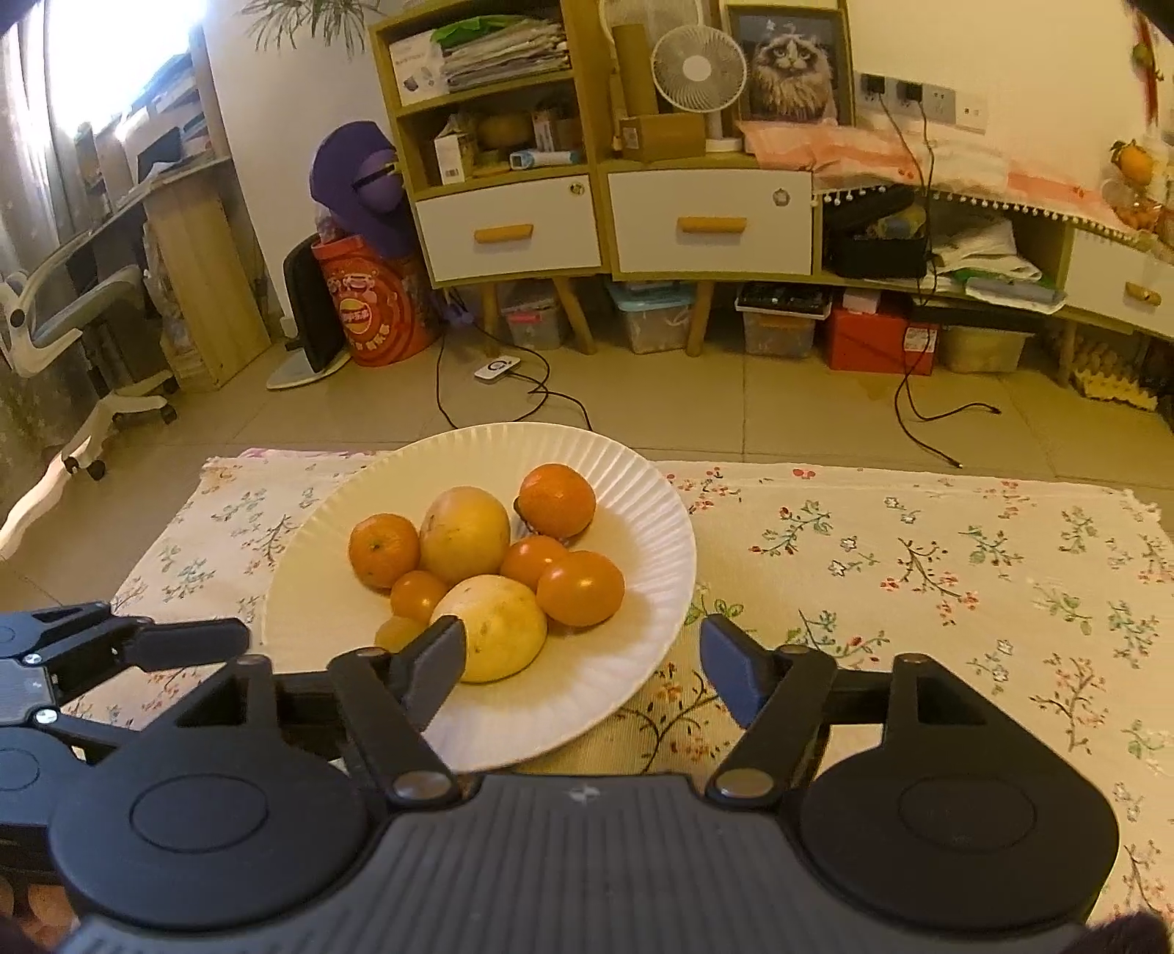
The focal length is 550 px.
To put the orange tomato at [580, 591] where the brownish fruit at [385, 544] is, should it go right or left in the photo?
[a] left
[b] right
=> [a]
is the orange tomato at [580, 591] too wide for a gripper opening of 2 centimetres?
[a] No
[b] Yes
=> [b]
If the robot picked up the orange tomato at [580, 591], which horizontal direction would it need to carry it to reach the white plate at [320, 614]?
[a] left
[b] right
=> [a]
